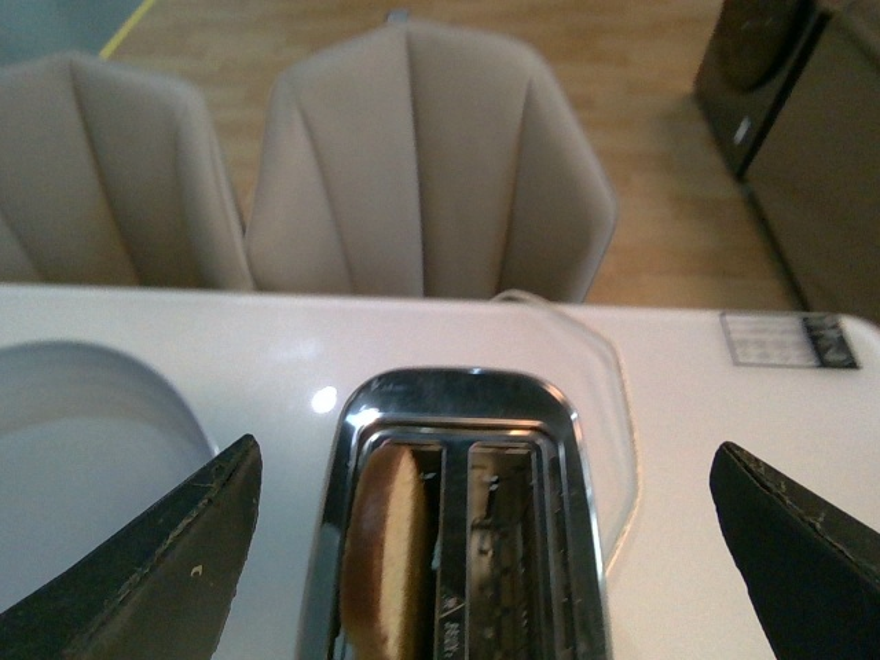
> To line up with the bread seen at (387, 552), should the gripper slide right or left?
Left
> Would going 2 inches forward take the gripper's fingertips beyond the bread seen at (387, 552)? Return a boolean.
False
